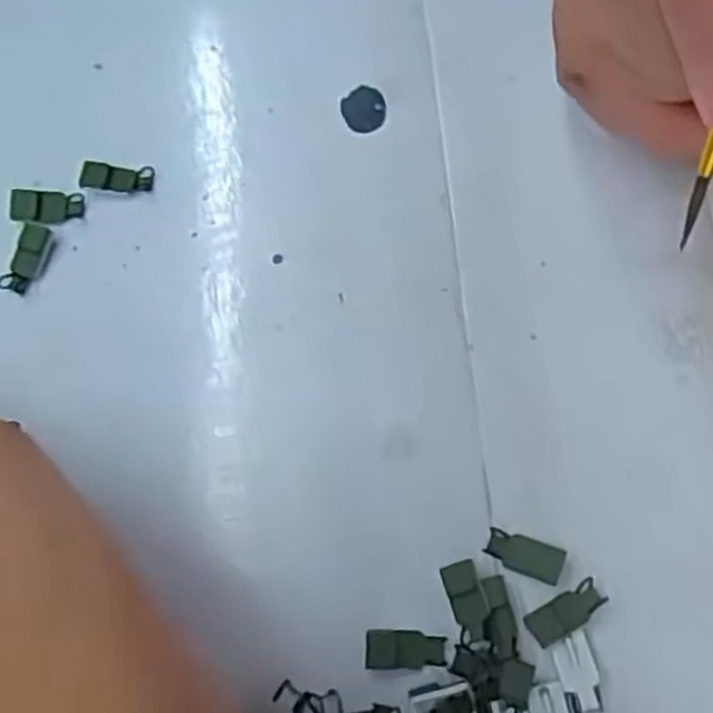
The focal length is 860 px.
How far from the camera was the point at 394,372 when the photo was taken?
17.3 cm

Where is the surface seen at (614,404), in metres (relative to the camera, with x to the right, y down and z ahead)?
(0.052, 0.010, 0.169)

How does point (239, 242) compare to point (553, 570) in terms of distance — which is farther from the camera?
point (239, 242)

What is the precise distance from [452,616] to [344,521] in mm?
27

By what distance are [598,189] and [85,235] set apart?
0.110m

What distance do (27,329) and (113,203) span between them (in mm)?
32

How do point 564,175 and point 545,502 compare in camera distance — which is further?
point 564,175

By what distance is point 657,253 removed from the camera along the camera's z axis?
0.179 meters

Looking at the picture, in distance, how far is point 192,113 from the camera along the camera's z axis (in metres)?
0.193

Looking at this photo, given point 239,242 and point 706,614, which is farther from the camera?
point 239,242

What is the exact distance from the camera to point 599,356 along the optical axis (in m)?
0.173

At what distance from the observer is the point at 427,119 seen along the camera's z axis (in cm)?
19.1

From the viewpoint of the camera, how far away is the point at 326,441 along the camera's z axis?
169 mm

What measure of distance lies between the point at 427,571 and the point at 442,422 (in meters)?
0.029

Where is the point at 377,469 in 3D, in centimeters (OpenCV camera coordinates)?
(0.4, 2.2, 16.7)

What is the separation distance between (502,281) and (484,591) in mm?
63

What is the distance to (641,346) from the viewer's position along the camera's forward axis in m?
0.173

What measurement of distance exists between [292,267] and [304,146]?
2.9 centimetres

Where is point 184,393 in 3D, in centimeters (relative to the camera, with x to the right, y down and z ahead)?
(-3.4, 0.7, 17.3)

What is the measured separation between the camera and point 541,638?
154 mm

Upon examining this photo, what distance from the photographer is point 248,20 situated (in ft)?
0.660
